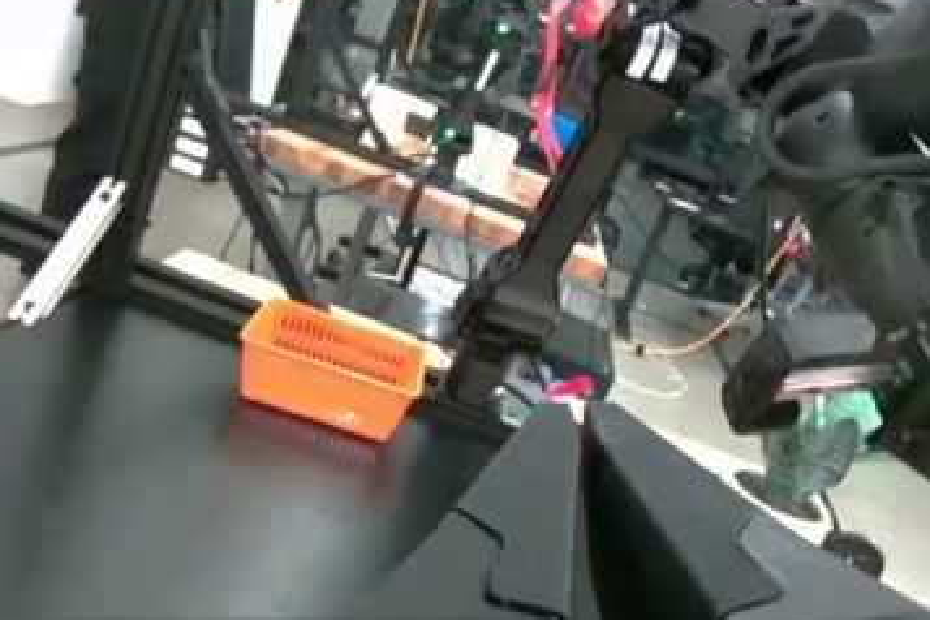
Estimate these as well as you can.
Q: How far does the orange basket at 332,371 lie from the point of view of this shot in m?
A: Its depth is about 0.684 m.
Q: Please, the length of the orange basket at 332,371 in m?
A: Somewhere around 0.146 m.
